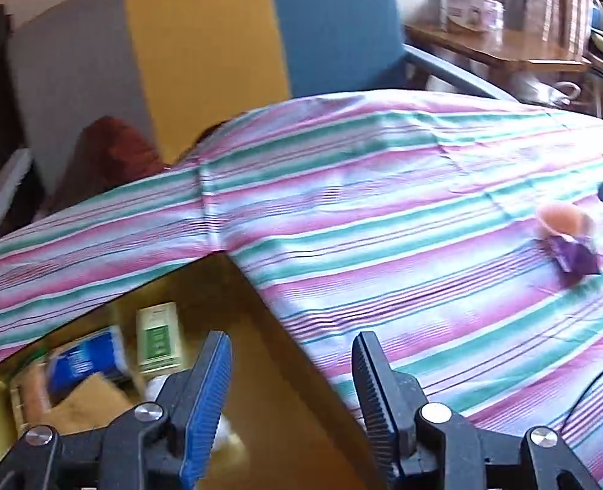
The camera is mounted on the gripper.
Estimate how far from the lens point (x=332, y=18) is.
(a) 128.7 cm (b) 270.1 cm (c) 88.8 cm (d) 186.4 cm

(c)

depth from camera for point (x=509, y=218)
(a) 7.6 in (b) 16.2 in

(b)

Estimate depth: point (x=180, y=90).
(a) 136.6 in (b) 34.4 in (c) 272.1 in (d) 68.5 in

(b)

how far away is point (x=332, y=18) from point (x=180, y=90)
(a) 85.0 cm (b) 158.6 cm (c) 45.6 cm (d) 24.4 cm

(c)

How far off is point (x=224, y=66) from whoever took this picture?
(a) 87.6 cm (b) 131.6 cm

(a)

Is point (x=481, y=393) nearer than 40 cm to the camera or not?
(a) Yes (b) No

(a)

